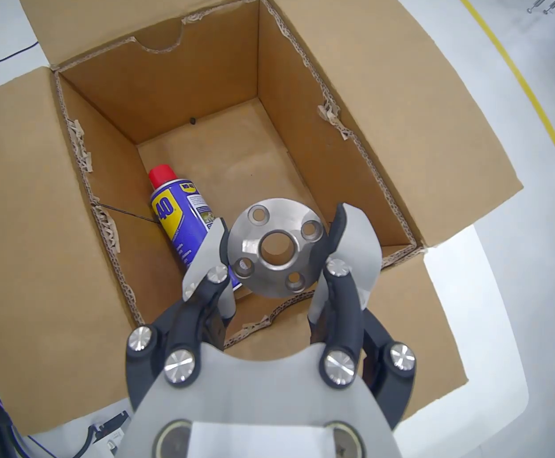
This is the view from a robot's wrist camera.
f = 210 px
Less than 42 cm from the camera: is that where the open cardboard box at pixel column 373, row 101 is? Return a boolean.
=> true
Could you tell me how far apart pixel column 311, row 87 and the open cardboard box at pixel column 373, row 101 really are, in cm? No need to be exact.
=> 6 cm
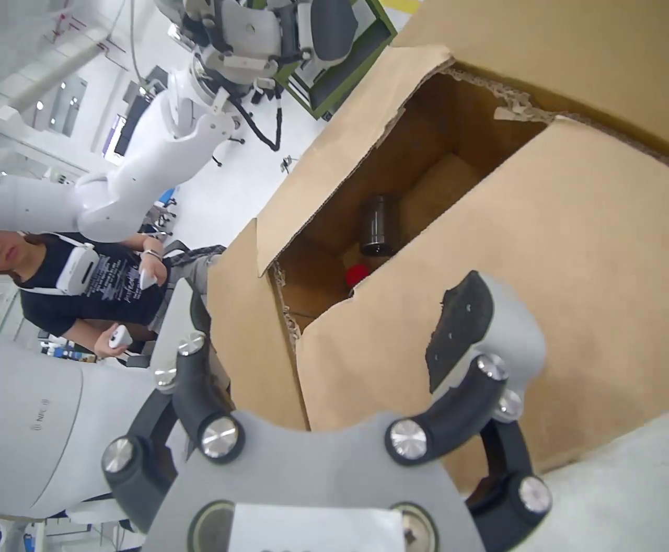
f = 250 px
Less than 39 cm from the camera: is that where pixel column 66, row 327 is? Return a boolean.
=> false
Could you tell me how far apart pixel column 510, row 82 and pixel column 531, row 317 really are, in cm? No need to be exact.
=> 14 cm
